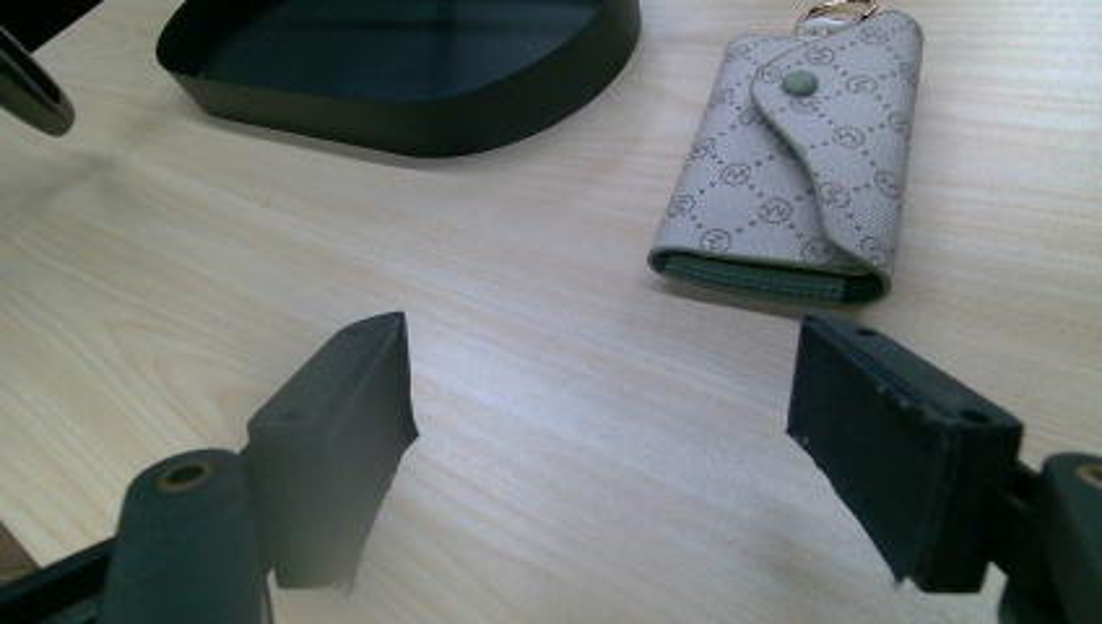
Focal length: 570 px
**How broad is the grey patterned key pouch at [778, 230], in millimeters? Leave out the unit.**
60

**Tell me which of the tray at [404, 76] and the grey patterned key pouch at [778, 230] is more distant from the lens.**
tray

